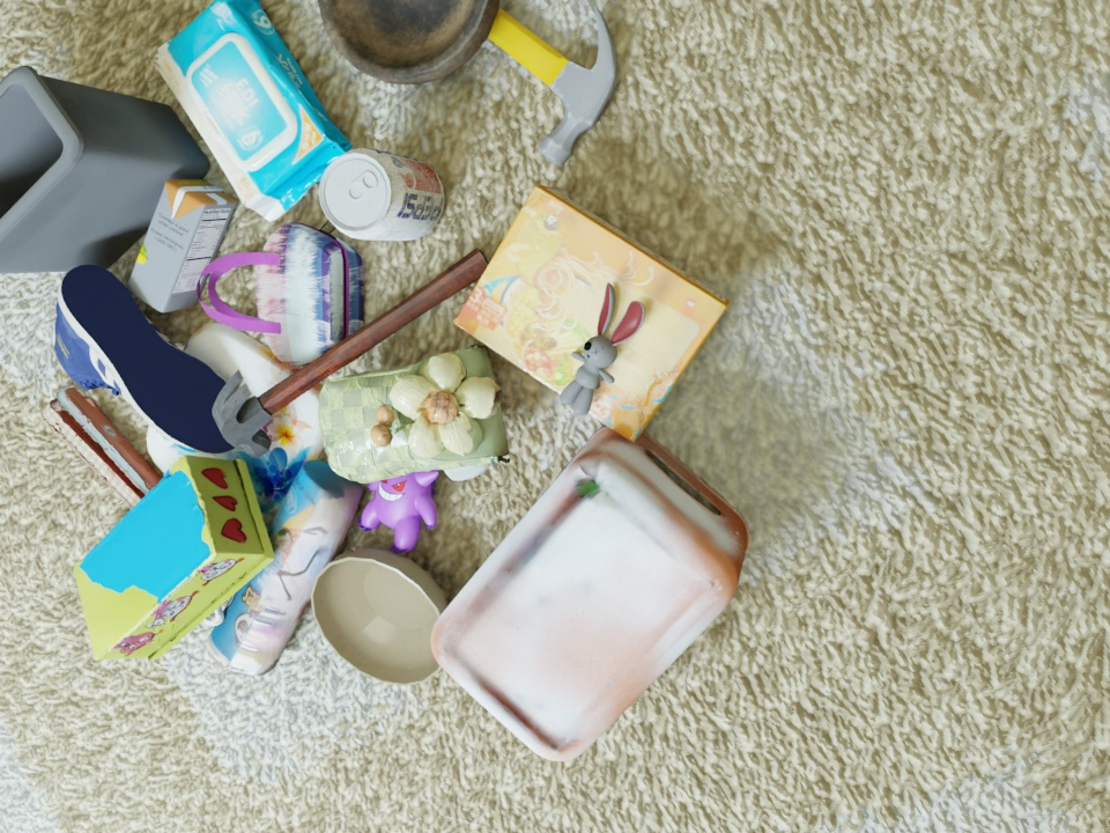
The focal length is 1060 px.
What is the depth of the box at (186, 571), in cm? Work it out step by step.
Opposite edges: (89, 639), (252, 485)
Actual size across the view ~ 22.8 cm
Size in pixels = sqrt((252 - 89)**2 + (639 - 485)**2) = 224 px
Depth = focal length * actual size / size in pixels = 1060 * 22.8 / 224 = 107.9 cm
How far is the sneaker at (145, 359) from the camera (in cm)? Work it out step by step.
Opposite edges: (61, 285), (232, 448)
Actual size across the view ~ 24.2 cm
Size in pixels = sqrt((232 - 61)**2 + (448 - 285)**2) = 236 px
Depth = focal length * actual size / size in pixels = 1060 * 24.2 / 236 = 108.7 cm
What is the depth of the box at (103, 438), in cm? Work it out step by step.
Opposite edges: (55, 396), (147, 492)
Actual size across the view ~ 14.4 cm
Size in pixels = sqrt((147 - 55)**2 + (492 - 396)**2) = 133 px
Depth = focal length * actual size / size in pixels = 1060 * 14.4 / 133 = 114.8 cm
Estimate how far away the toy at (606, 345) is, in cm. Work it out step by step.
Opposite edges: (634, 301), (576, 414)
Actual size across the view ~ 10.7 cm
Size in pixels = sqrt((634 - 576)**2 + (414 - 301)**2) = 127 px
Depth = focal length * actual size / size in pixels = 1060 * 10.7 / 127 = 89.3 cm
